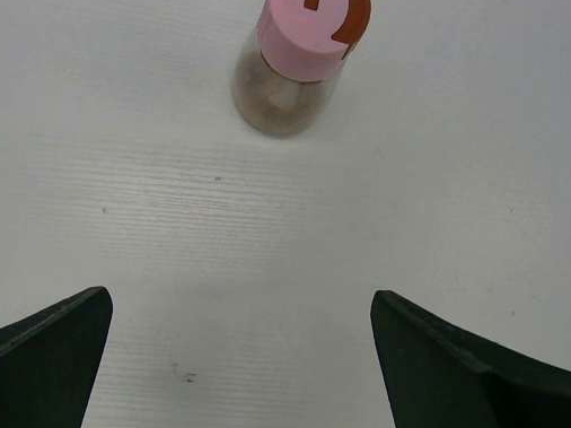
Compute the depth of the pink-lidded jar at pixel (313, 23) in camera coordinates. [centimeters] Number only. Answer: 18.9
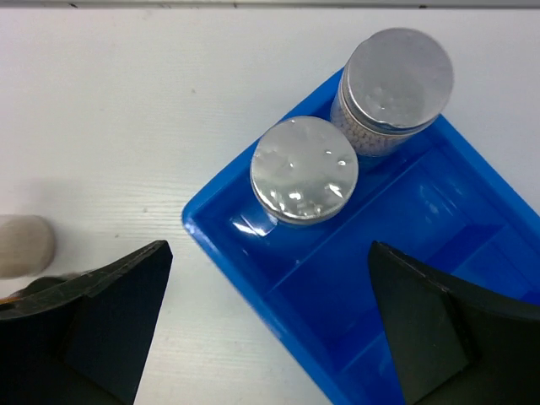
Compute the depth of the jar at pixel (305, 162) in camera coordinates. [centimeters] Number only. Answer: 17.6
